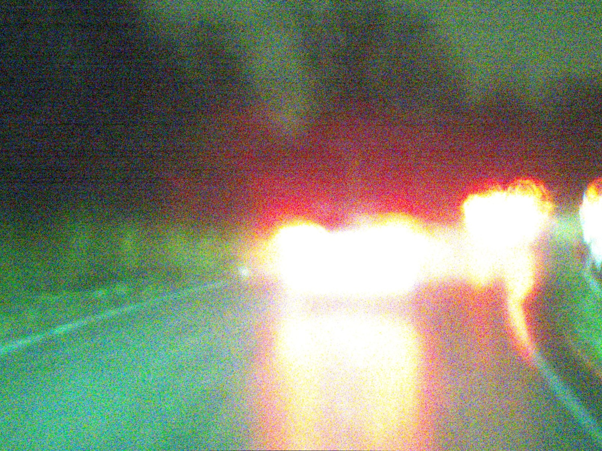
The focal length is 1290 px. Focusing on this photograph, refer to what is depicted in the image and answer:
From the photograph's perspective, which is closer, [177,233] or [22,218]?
[22,218]

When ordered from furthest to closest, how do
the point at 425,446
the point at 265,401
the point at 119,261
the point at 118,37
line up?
the point at 119,261 > the point at 118,37 > the point at 265,401 > the point at 425,446

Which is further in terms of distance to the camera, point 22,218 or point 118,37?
point 22,218

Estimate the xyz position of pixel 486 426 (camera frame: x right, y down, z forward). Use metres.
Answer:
(1.26, 1.36, 8.81)

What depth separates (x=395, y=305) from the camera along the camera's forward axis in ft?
53.5

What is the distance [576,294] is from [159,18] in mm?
19839

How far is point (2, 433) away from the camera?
8169mm

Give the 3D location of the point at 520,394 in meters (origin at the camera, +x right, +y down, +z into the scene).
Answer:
(1.76, 1.35, 10.36)

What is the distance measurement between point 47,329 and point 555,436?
7.61 m

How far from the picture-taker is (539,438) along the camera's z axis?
8.31 meters

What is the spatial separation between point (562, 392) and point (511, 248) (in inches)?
1099

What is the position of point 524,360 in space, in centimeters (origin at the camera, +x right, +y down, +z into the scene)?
(210, 126, 1217)

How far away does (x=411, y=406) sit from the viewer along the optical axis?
9.37 m

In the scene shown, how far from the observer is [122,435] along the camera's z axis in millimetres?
8128

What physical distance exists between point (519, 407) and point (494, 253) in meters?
28.8

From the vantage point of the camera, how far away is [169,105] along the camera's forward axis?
1263 inches

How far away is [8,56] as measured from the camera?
23425 mm

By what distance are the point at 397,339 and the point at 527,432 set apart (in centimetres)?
554

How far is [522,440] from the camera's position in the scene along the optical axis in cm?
830

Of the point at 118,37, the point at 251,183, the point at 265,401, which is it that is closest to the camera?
the point at 265,401

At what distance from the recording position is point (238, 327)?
47.0 ft

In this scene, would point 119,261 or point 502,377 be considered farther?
point 119,261

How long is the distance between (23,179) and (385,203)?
526 inches
